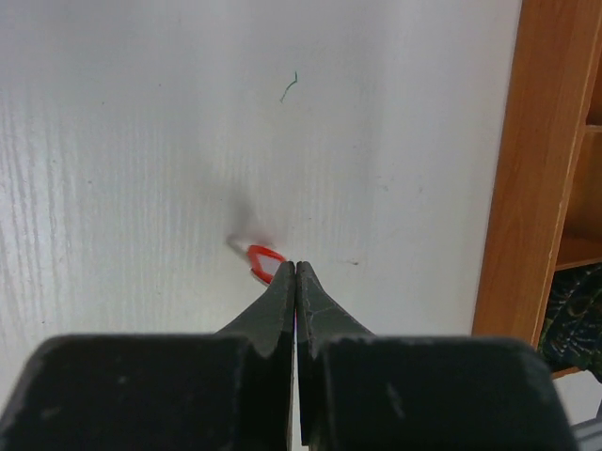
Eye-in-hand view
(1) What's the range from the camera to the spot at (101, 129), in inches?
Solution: Roughly 6.4 inches.
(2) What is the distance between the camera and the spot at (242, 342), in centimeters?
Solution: The depth is 3.5 centimeters.
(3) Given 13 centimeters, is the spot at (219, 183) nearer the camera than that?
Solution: No.
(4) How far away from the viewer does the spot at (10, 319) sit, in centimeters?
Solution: I'd estimate 17.0 centimeters.
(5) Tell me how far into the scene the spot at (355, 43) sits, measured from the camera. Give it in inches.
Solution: I'd say 7.6 inches.
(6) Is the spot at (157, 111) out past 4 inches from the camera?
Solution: Yes.
